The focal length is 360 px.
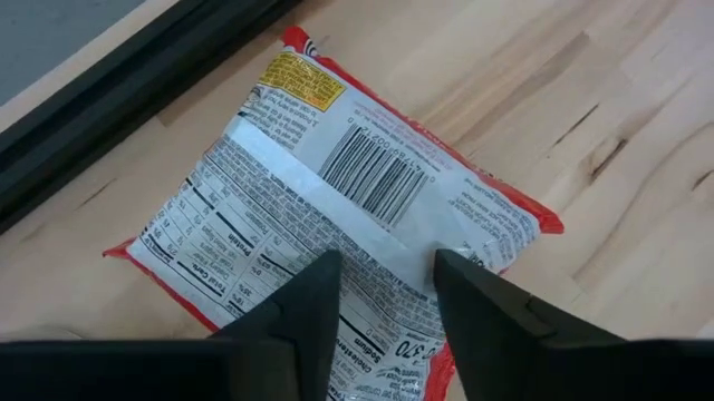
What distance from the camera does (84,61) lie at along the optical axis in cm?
13.8

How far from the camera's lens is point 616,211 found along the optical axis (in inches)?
6.15

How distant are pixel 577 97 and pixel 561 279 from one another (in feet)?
0.267

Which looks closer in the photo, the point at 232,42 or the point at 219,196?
the point at 219,196

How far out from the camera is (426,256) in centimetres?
10.3

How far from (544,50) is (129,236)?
0.197m

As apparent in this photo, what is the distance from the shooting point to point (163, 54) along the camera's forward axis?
0.141 meters

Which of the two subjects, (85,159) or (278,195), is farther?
(85,159)

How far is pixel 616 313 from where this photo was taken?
151 millimetres

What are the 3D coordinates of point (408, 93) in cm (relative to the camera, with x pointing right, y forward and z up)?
(2.2, 15.8, 4.9)

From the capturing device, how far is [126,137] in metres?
0.150

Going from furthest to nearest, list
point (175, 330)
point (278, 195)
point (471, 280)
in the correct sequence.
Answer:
1. point (175, 330)
2. point (278, 195)
3. point (471, 280)

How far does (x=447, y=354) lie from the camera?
12.1 centimetres

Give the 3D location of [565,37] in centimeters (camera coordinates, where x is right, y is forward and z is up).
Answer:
(9.5, 16.4, 7.7)

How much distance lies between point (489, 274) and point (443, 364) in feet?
0.171

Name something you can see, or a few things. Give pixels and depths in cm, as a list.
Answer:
- packet (334, 212): 10.5 cm

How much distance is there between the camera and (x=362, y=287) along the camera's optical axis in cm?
10.1
